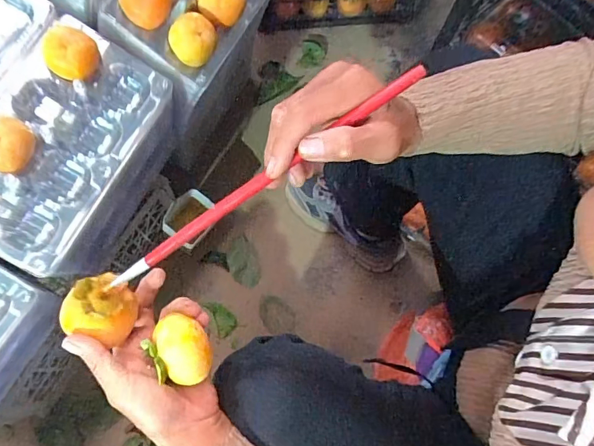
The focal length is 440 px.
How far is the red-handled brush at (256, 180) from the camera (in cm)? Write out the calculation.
Edge pixels: (108, 288), (423, 68)
Real size across the view ≈ 26.2 cm
Size in the image = √((423 - 108)² + (288 - 68)²) = 384 px
Distance from the camera = focal length · real size / size in the image = 440 · 26.2 / 384 = 30.0 cm
